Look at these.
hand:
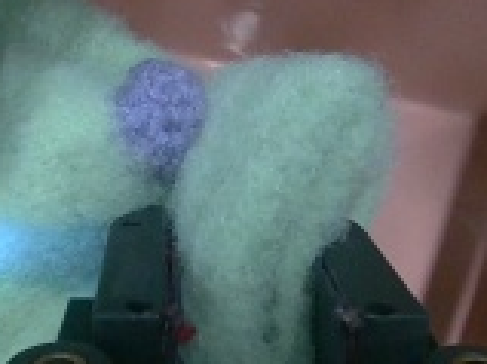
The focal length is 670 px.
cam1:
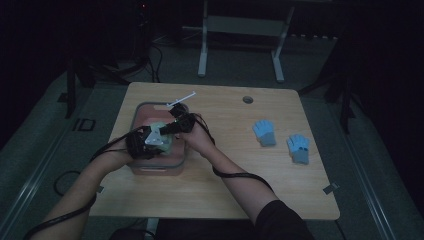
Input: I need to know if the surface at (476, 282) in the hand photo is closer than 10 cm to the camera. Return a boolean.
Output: false
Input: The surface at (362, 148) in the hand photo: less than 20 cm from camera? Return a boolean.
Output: true
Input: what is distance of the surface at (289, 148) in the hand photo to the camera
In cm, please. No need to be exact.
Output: approximately 8 cm
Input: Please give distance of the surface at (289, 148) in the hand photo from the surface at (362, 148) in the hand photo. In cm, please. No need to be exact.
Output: approximately 1 cm
